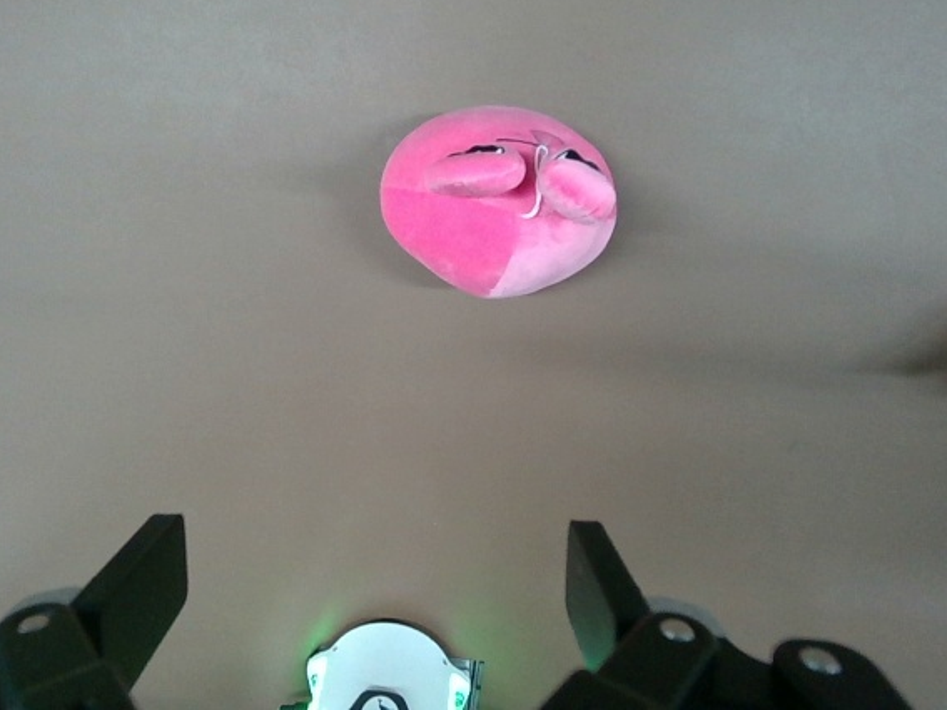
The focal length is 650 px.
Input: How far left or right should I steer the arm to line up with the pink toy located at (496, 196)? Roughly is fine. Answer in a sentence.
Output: The left-right offset of the pink toy located at (496, 196) with respect to the end effector is 0.06 m right.
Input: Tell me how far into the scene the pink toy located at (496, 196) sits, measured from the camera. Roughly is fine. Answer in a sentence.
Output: In camera coordinates, the pink toy located at (496, 196) has a depth of 0.43 m.
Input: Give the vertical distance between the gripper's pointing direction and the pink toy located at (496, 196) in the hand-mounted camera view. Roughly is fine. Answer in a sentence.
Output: In the gripper's frame, the pink toy located at (496, 196) sits relative to its pointing line, up or down, at 0.12 m up.
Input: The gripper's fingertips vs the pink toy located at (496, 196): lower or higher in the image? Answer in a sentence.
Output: The gripper's fingertips are lower in the image.
